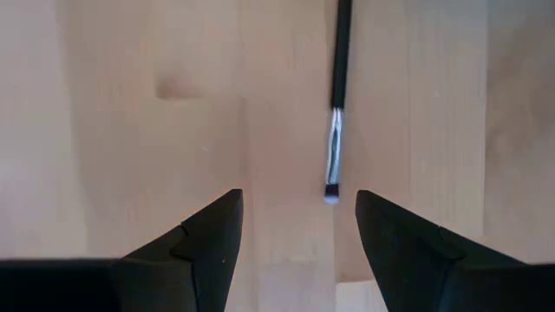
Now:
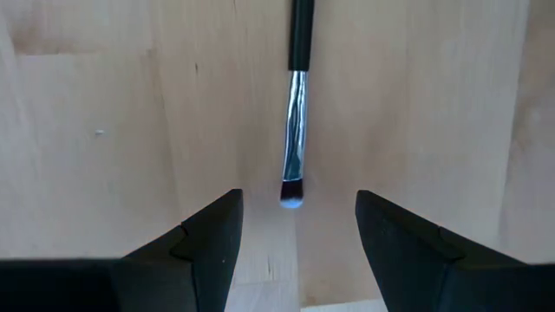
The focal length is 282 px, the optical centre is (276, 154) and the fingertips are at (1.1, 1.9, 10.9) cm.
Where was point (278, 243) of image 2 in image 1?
[321, 230]
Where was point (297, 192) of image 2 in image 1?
[335, 192]
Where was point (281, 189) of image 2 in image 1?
[325, 189]
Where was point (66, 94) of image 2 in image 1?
[184, 124]
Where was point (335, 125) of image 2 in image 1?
[362, 145]
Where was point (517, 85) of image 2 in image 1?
[484, 120]
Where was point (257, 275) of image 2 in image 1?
[303, 254]
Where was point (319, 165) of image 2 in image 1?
[351, 174]
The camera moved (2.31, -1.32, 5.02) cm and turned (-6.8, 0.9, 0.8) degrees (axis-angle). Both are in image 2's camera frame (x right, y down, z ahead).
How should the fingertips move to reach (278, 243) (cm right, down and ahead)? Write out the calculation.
Same point in image 1: (321, 230)
Lens distortion: small
Corrected for the turn = (321, 230) rotated by (6.8, -0.9, -0.8) degrees = (316, 194)
Parallax in y = 194 - 243 = -49 px
Pixels from centre = 194 - 154 = 40 px
Depth = (focal length * move down - pixels from centre * move ahead) / parallax = (282 * (-1.32) - 40 * 5.02) / (-49) = (-372.24 - 200.8) / (-49) = -573.04 / (-49) = 11.7 cm
Right of the camera = (x - centre x) * depth / focal length = (278 - 276) * 11.7 / 282 = 0.1 cm
Down from the camera = (y - centre y) * depth / focal length = (243 - 154) * 11.7 / 282 = 3.7 cm
Offset = (right, down, depth) - fingertips = (0.1, 3.7, 11.7) - (1.1, 1.9, 10.9) = (-1.0, 1.8, 0.8) cm
Between the fingers? no
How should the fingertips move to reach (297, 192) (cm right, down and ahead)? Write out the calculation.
Same point in image 1: (335, 192)
Lens distortion: small
Corrected for the turn = (335, 192) rotated by (6.8, -0.9, -0.8) degrees = (330, 157)
Parallax in y = 157 - 192 = -35 px
Pixels from centre = 157 - 154 = 3 px
Depth = (focal length * move down - pixels from centre * move ahead) / parallax = (282 * (-1.32) - 3 * 5.02) / (-35) = (-372.24 - 15.06) / (-35) = -387.3 / (-35) = 11.1 cm
Right of the camera = (x - centre x) * depth / focal length = (297 - 276) * 11.1 / 282 = 0.8 cm
Down from the camera = (y - centre y) * depth / focal length = (192 - 154) * 11.1 / 282 = 1.5 cm
Offset = (right, down, depth) - fingertips = (0.8, 1.5, 11.1) - (1.1, 1.9, 10.9) = (-0.3, -0.4, 0.2) cm
Between the fingers? yes
